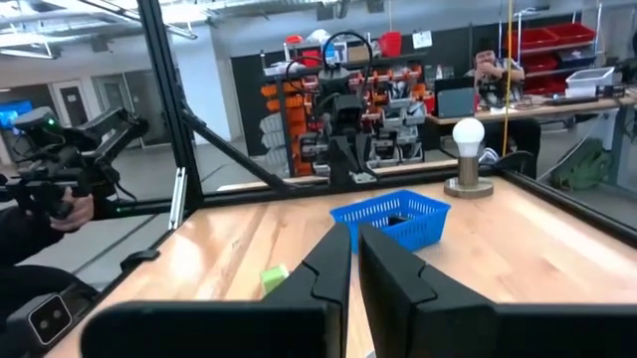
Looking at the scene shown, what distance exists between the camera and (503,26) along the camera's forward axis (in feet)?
12.011

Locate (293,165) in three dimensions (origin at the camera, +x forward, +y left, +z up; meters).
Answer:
(2.740, 0.232, 0.127)

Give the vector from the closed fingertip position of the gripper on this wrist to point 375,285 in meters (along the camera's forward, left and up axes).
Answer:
(-0.029, -0.003, -0.008)

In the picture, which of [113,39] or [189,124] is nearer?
[189,124]

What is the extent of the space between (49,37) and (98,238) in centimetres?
298.0

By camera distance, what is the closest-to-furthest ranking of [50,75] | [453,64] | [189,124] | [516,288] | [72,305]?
1. [516,288]
2. [72,305]
3. [189,124]
4. [453,64]
5. [50,75]

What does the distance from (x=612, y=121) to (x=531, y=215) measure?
257.2 centimetres

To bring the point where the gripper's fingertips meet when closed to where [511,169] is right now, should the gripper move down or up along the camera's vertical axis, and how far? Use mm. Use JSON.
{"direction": "up", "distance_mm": 43}

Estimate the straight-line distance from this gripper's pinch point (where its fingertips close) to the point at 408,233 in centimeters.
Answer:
36.7

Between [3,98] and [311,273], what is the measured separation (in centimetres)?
560.4

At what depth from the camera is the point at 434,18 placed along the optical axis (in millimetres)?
3779

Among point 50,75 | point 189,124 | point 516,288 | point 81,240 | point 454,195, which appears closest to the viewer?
point 516,288

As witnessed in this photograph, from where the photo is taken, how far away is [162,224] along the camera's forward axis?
0.741m

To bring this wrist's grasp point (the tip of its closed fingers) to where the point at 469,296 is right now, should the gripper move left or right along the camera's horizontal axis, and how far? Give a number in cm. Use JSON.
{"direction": "right", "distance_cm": 1.7}

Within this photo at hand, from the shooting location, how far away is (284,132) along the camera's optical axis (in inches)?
105.35

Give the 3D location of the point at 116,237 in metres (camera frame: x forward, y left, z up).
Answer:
(2.673, 1.708, -0.477)

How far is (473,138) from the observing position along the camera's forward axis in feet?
2.065

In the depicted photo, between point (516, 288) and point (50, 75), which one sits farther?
point (50, 75)

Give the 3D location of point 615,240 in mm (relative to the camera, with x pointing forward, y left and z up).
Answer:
(434, -404, -82)

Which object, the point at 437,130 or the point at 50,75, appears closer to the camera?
the point at 437,130

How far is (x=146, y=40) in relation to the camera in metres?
0.675

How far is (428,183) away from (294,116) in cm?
200.0

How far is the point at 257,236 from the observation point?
596mm

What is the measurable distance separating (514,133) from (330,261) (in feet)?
8.904

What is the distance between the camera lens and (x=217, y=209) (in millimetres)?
765

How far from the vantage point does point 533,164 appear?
0.738 metres

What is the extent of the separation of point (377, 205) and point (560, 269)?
0.262 m
